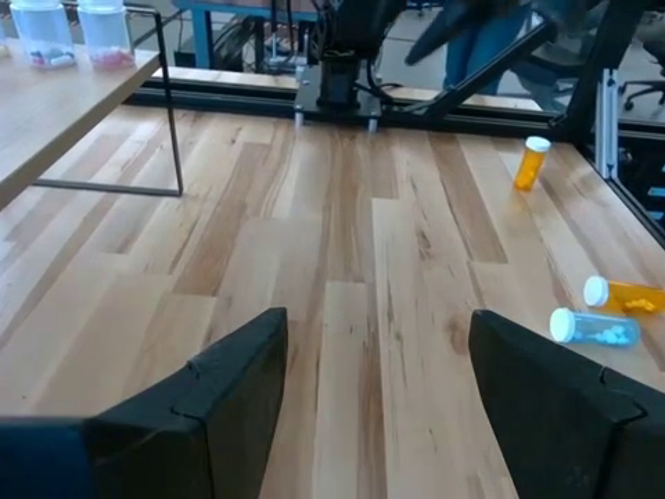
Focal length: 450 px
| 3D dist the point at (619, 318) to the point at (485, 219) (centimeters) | 17.1 |
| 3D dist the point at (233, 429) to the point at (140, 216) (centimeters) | 42.2 |
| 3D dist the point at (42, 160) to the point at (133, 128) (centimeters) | 38.7 |
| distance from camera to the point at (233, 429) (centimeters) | 6.6 |
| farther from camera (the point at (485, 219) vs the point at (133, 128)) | point at (133, 128) |
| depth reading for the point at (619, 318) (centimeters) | 35.2 |
